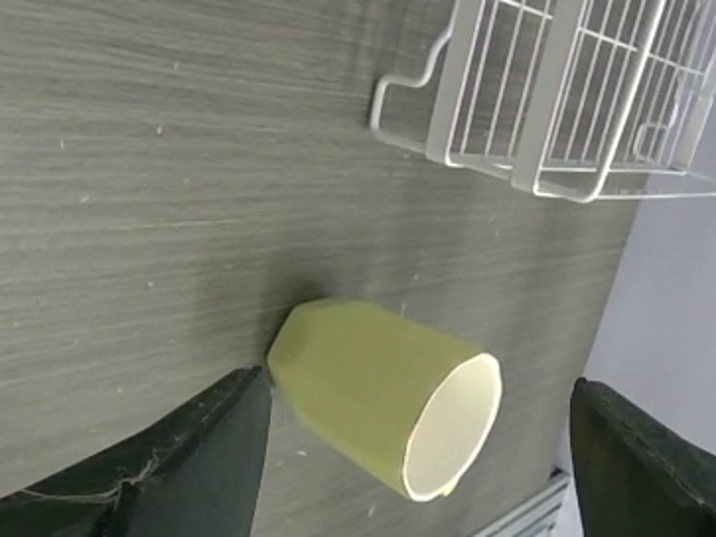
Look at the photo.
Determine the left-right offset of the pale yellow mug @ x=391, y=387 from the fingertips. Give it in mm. 16 mm to the left
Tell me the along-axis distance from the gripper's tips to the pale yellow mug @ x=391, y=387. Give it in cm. approximately 12.2 cm
